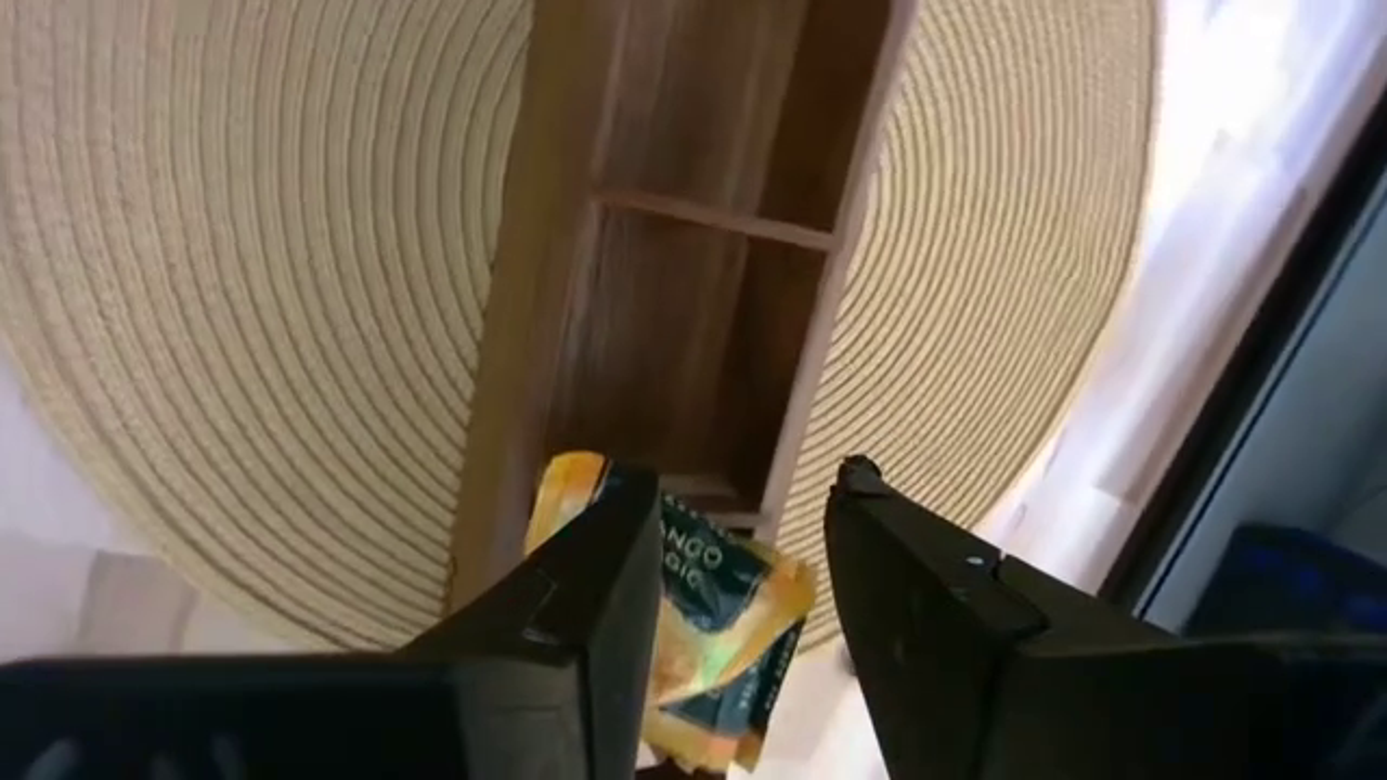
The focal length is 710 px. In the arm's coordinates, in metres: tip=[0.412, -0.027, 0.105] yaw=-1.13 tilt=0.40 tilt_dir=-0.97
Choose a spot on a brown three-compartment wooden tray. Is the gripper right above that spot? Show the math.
Brown three-compartment wooden tray: pixel (690, 326)
Where the gripper would land: (584, 352)
Offset right in the picture ≈ 0.033 m
Offset up in the picture ≈ 0.005 m
Picture right, in the arm's axes = (cos(yaw), sin(yaw)) = (cos(-1.13), sin(-1.13)) = (0.427, -0.904)
Picture up, in the arm's axes = (-sin(yaw), cos(yaw)) = (0.904, 0.427)
Move = offset right × picture right + offset up × picture up = 0.033 × (0.427, -0.904) + 0.005 × (0.904, 0.427) = (0.019, -0.028) m
New position = tip + move = (0.412, -0.027) + (0.019, -0.028) = (0.431, -0.055) m
Length of the move = √(0.019² + (-0.028)²) = 0.034 m
Lined up (within 0.02 m)? 0.034 ≥ 0.02, so no
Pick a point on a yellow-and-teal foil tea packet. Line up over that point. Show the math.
Yellow-and-teal foil tea packet: pixel (690, 618)
Where the gripper would land: (584, 352)
Offset right in the picture ≈ 0.004 m
Offset up in the picture ≈ -0.045 m
Picture right, in the arm's axes = (cos(yaw), sin(yaw)) = (cos(-1.13), sin(-1.13)) = (0.427, -0.904)
Picture up, in the arm's axes = (-sin(yaw), cos(yaw)) = (0.904, 0.427)
Move = offset right × picture right + offset up × picture up = 0.004 × (0.427, -0.904) + (-0.045) × (0.904, 0.427) = (-0.039, -0.023) m
New position = tip + move = (0.412, -0.027) + (-0.039, -0.023) = (0.373, -0.050) m
Length of the move = √((-0.039)² + (-0.023)²) = 0.045 m
Already lined up (within 0.02 m)? 0.045 ≥ 0.02, so no
